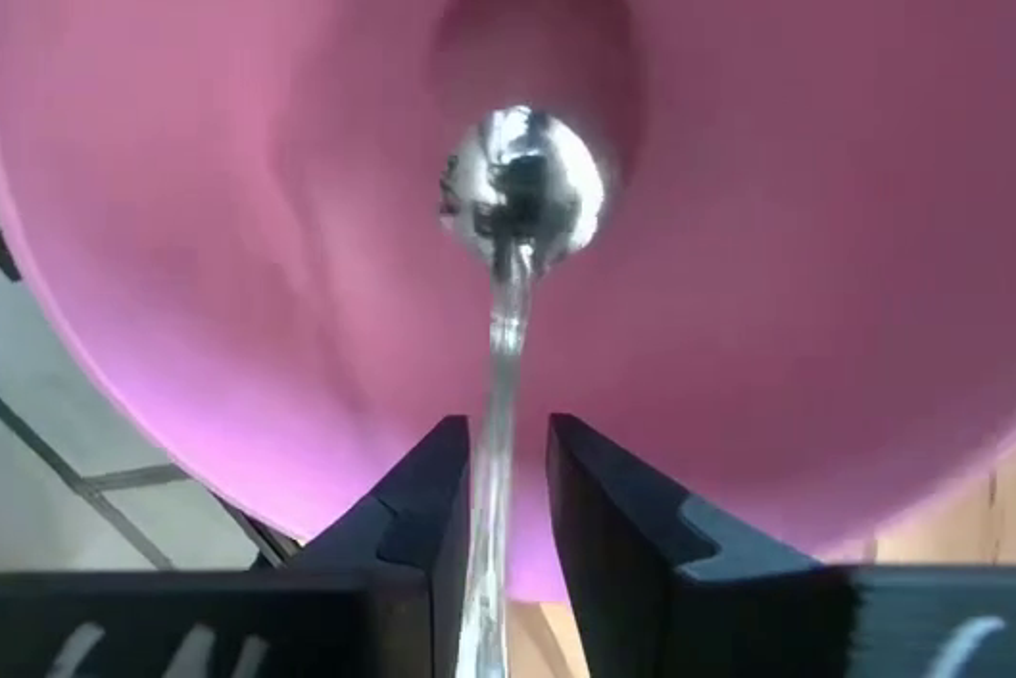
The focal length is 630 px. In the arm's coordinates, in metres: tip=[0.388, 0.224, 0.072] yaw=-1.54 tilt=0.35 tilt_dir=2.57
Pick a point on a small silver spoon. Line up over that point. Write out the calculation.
Small silver spoon: pixel (523, 179)
Where the gripper would land: (536, 315)
Offset right in the image ≈ -0.005 m
Offset up in the image ≈ 0.031 m
Image right, in the arm's axes = (cos(yaw), sin(yaw)) = (cos(-1.54), sin(-1.54)) = (0.031, -1.000)
Image up, in the arm's axes = (-sin(yaw), cos(yaw)) = (1.000, 0.031)
Move = offset right × image right + offset up × image up = -0.005 × (0.031, -1.000) + 0.031 × (1.000, 0.031) = (0.031, 0.006) m
Goal = tip + move = (0.388, 0.224) + (0.031, 0.006) = (0.419, 0.230) m
Distance to move = √(0.031² + 0.006²) = 0.032 m
Lined up before moving (within 0.02 m)? 0.032 ≥ 0.02, so no
